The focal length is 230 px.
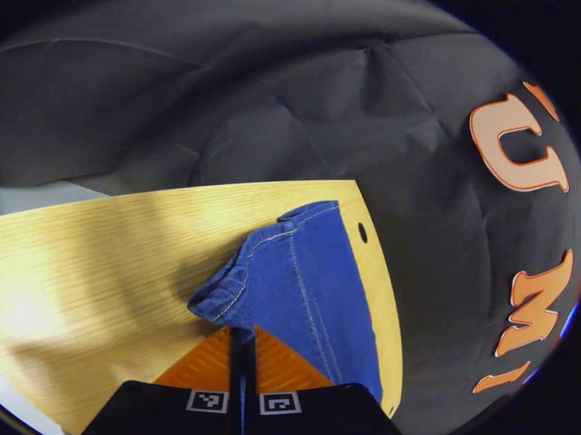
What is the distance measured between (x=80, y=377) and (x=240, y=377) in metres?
0.106

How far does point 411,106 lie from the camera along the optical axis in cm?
49.6

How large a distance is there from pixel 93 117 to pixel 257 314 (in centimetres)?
58.1

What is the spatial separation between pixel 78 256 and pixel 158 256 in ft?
0.194

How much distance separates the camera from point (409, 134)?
1.778ft

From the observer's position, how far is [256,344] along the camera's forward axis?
106 mm

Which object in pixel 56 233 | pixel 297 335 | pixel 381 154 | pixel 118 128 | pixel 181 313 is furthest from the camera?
pixel 381 154

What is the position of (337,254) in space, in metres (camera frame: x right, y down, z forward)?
(0.079, 0.067, 0.373)

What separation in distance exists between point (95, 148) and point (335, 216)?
0.675 metres

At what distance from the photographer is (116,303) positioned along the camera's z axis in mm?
103

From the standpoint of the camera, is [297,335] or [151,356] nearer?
[151,356]

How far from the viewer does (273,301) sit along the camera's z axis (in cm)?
21.1

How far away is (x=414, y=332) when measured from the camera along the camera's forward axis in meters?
0.629

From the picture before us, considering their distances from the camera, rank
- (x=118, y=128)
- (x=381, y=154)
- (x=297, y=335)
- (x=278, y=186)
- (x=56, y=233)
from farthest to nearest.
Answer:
(x=381, y=154) > (x=118, y=128) > (x=278, y=186) > (x=297, y=335) > (x=56, y=233)

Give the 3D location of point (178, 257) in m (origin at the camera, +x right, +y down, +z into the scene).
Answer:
(-0.083, 0.034, 0.155)

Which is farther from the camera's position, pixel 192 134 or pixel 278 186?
pixel 192 134

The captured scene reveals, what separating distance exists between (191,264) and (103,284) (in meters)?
0.071

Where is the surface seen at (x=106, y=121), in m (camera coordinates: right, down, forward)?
(-0.431, -0.289, 0.384)

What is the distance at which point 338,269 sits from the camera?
1.175ft

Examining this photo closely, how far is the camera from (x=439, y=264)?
1.819 ft

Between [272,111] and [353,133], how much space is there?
25.1 centimetres

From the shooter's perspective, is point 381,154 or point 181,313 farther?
point 381,154

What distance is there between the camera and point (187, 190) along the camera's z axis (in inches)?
7.26
